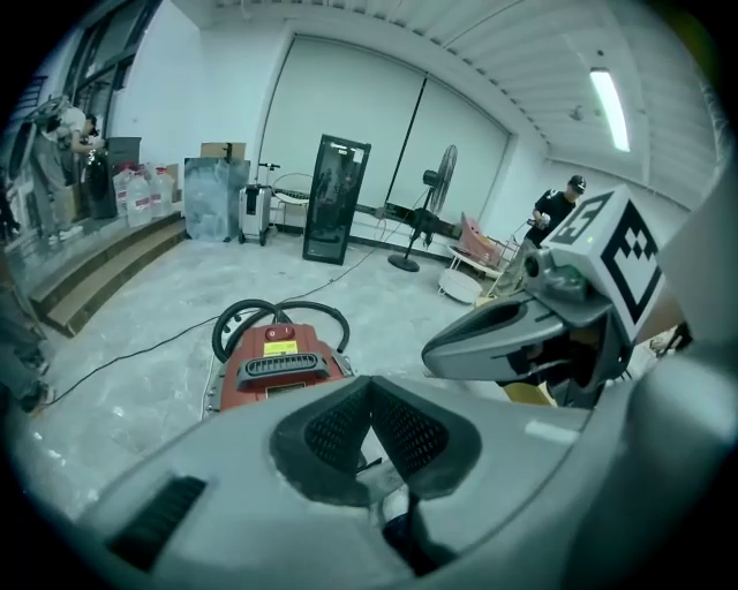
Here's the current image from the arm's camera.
Please compute the straight-line distance between the red vacuum cleaner located at x=277, y=369 and pixel x=377, y=193. Measure in cm.
259 cm
Along the viewing direction, how far away is the red vacuum cleaner located at x=277, y=369, in cm?
22 cm
Find the distance between pixel x=329, y=340 and the camera. Measure in cm.
89 cm
Distance of pixel x=422, y=228 from the lens, in cm?
247 cm
Pixel x=422, y=228 is how far from pixel x=472, y=360, in cm?
266 cm
Of pixel x=296, y=246 and pixel x=377, y=193, which sits deeper in the scene?
pixel x=377, y=193
What depth would a depth sensor at the camera report for pixel x=430, y=261, in cm?
271 cm
